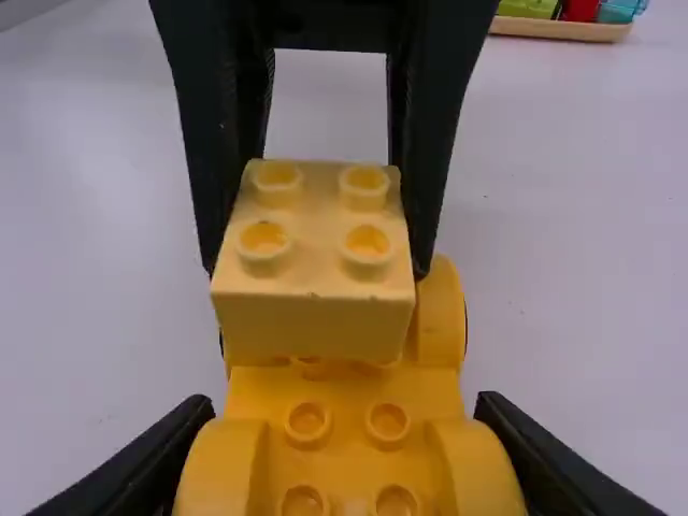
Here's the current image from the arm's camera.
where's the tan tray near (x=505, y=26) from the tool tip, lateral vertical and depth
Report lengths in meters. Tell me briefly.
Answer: Approximately 0.132m right, 0.098m up and 0.331m forward.
